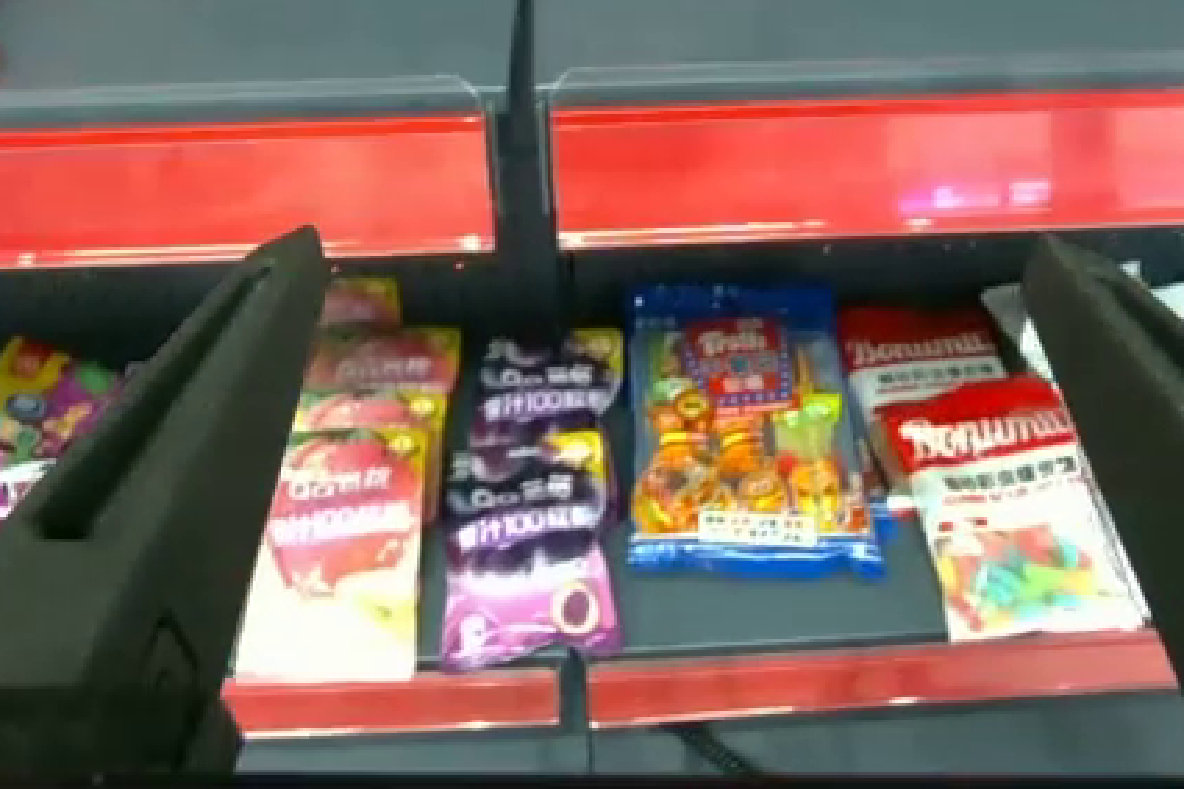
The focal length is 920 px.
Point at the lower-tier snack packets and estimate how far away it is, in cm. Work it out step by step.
Location: (740, 429)
Edge pixels: (635, 432), (857, 432)
Size in the image = 857 - 635 = 222 px
True size ~ 15.5 cm
Distance = focal length * true size / size in the image = 920 * 15.5 / 222 = 64.2 cm
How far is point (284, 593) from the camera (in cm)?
57.8
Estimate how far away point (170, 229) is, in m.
0.269
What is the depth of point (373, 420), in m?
0.642
